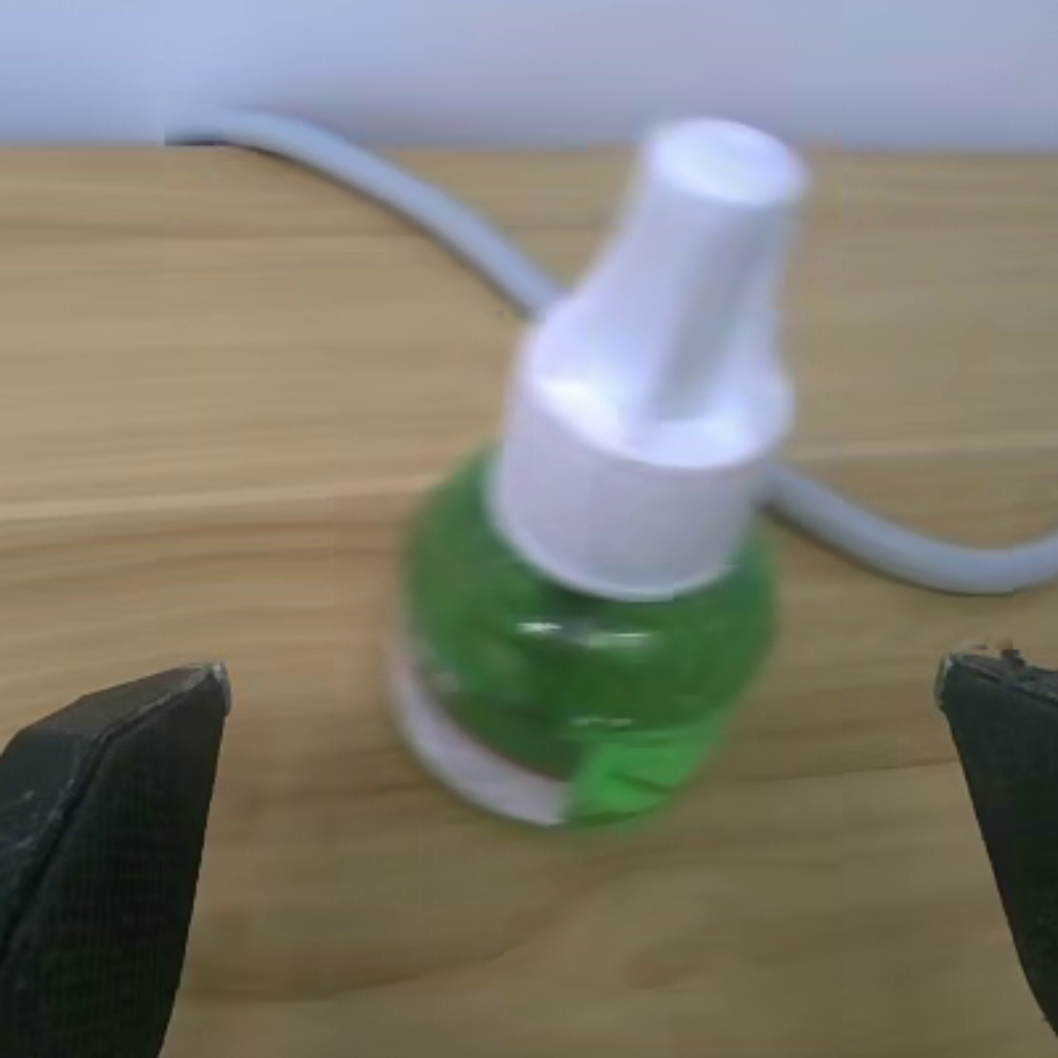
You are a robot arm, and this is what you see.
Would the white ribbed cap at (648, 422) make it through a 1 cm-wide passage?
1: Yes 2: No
2: No
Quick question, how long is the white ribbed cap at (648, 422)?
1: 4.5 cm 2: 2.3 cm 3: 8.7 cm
1: 4.5 cm
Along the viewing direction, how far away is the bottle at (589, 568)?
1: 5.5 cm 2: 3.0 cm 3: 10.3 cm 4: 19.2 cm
3: 10.3 cm
